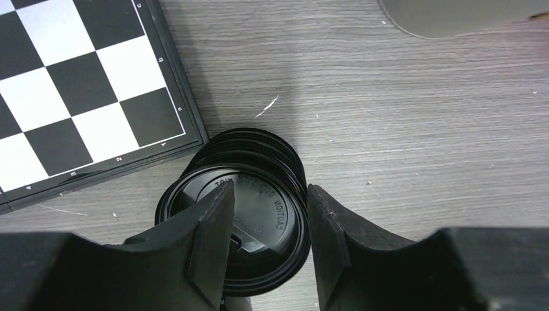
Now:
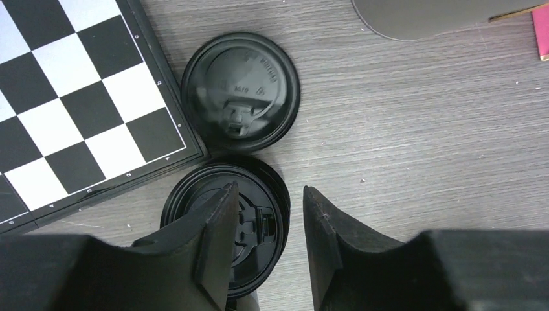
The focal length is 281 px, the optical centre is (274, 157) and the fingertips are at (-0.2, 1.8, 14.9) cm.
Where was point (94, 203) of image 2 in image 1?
[77, 187]
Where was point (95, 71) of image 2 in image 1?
[89, 40]
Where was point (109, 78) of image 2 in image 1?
[104, 50]
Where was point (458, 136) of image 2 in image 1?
[470, 143]
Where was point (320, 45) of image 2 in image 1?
[337, 34]
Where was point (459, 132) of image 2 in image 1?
[472, 140]
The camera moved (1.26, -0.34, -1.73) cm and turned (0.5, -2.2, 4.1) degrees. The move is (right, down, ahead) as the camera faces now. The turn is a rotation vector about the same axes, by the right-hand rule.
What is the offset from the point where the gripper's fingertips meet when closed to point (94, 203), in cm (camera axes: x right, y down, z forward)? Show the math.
Match in image 1: (77, 187)
Lens distortion: small
Without the rotation = (77, 187) rotated by (-0.5, 2.2, -4.1) degrees = (95, 202)
Shift in x = 95 - 94 = 1 px, too small to triangulate
Depth: about 23.1 cm
Right of the camera: about -15.0 cm
Down from the camera: about 3.8 cm
Offset = (right, down, depth) - fingertips = (-15.0, 3.8, 23.1) - (-0.2, 1.8, 14.9) = (-14.8, 2.0, 8.2) cm
Would the fingertips close on that exact spot? no
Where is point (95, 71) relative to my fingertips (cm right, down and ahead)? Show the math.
Match in image 1: (89, 40)
Lens distortion: small
Without the rotation = (89, 40) rotated by (-0.5, 2.2, -4.1) degrees = (97, 58)
Shift in y = 58 - 71 = -13 px
Pixels from centre = 58 - 157 = -99 px
Depth = (focal length * move down - pixels from centre * move ahead) / shift = (281 * (-0.34) - (-99) * (-1.73)) / (-13) = (-95.54 - 171.27) / (-13) = -266.81 / (-13) = 20.5 cm
Right of the camera = (x - centre x) * depth / focal length = (95 - 274) * 20.5 / 281 = -13.1 cm
Down from the camera = (y - centre y) * depth / focal length = (71 - 157) * 20.5 / 281 = -6.3 cm
Offset = (right, down, depth) - fingertips = (-13.1, -6.3, 20.5) - (-0.2, 1.8, 14.9) = (-12.9, -8.1, 5.6) cm
Would the fingertips close on that exact spot? no
